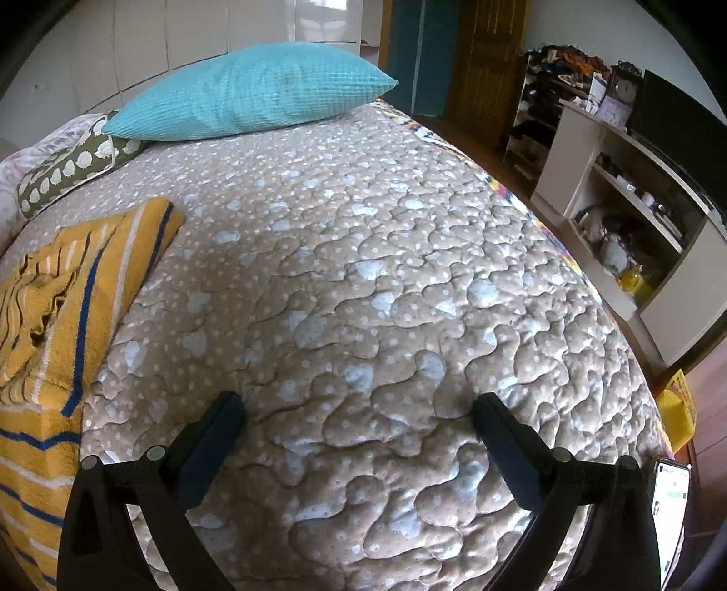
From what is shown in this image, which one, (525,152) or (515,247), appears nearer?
(515,247)

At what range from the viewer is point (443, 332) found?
0.124 metres

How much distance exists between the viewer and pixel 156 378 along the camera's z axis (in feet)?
0.336

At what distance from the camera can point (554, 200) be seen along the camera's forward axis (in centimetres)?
111.2

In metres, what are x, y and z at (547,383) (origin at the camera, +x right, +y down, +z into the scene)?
(0.090, 0.034, 0.108)

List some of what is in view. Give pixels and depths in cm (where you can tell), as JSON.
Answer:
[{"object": "teal pillow", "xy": [255, 91], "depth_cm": 24.5}, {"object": "olive spotted cushion", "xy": [73, 168]}, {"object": "phone", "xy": [673, 505]}]

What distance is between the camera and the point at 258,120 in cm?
28.2

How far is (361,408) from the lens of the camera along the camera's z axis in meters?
0.102

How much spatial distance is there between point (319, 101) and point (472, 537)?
1.322ft

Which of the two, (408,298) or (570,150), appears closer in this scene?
(408,298)

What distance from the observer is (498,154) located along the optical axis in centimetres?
182.5

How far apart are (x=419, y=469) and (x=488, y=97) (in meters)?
2.752

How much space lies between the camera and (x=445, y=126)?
2216 mm

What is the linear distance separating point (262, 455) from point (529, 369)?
12.1 cm

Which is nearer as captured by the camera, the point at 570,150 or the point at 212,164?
the point at 212,164

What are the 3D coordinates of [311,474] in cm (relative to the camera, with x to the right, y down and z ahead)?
(-1.7, 5.7, 8.5)

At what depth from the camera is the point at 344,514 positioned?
0.076m

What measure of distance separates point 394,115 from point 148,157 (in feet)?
1.421
